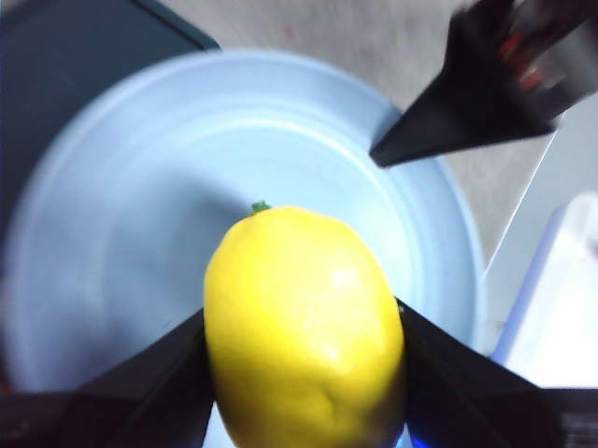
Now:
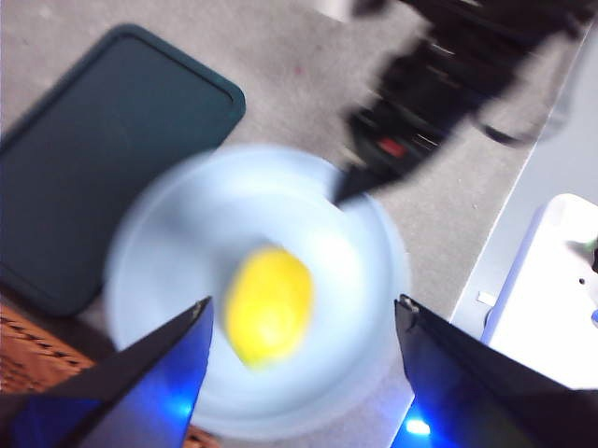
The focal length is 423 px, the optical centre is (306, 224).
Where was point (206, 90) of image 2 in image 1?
[176, 40]
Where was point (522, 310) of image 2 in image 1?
[542, 325]
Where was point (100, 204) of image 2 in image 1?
[24, 162]
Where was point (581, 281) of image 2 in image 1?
out of view
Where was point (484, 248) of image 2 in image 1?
[497, 250]
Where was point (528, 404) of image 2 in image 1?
on the gripper
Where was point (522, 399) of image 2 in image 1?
on the gripper
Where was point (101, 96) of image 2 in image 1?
[44, 36]
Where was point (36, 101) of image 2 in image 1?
out of view
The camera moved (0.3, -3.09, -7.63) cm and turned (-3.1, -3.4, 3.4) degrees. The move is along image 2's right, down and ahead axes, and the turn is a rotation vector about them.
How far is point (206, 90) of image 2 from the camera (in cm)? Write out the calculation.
Same point in image 1: (176, 40)
Lens distortion: small
Without the rotation = (176, 40) rotated by (3.1, 3.4, -3.4) degrees = (189, 23)
Shift in y = 23 - 90 = -67 px
Pixels from centre = 23 - 224 = -201 px
Depth = (focal length * move down - pixels from centre * move ahead) / shift = (423 * (-3.09) - (-201) * (-7.63)) / (-67) = (-1307.07 - 1533.63) / (-67) = -2840.7 / (-67) = 42.4 cm
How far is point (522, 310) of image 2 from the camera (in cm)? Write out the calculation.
Same point in image 1: (542, 325)
Lens distortion: small
Without the rotation = (542, 325) rotated by (3.1, 3.4, -3.4) degrees = (578, 289)
Shift in x = 578 - 522 = 56 px
Pixels from centre = 578 - 306 = 272 px
Depth = (focal length * move right - pixels from centre * move ahead) / shift = (423 * 0.3 - 272 * (-7.63)) / 56 = (126.9 - (-2075.36)) / 56 = 2202.26 / 56 = 39.3 cm
